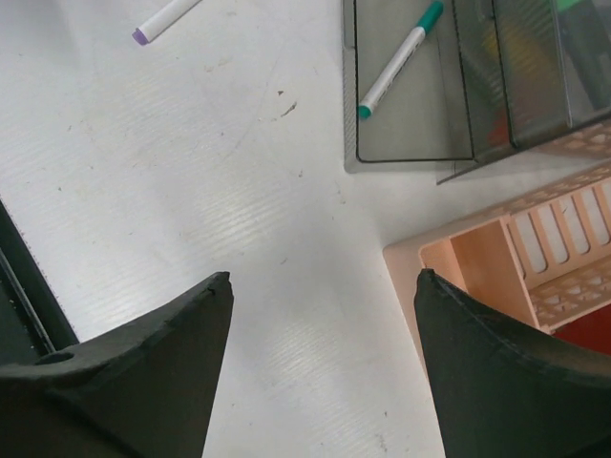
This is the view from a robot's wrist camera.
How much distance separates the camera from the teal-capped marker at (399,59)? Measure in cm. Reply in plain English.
From the viewpoint of this photo, the teal-capped marker at (399,59) is 34.1 cm away.

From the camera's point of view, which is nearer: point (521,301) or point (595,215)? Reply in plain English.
Between point (521,301) and point (595,215), the one that comes first in depth is point (521,301).

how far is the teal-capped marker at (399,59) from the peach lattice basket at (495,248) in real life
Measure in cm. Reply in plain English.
The vector from the peach lattice basket at (495,248) to the teal-capped marker at (399,59) has a length of 17.4 cm.

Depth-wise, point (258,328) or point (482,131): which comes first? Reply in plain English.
The nearer to the camera, of point (258,328) and point (482,131), is point (482,131).

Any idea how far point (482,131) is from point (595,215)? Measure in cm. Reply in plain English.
The 3D distance between point (482,131) and point (595,215) comes to 17.5 cm.

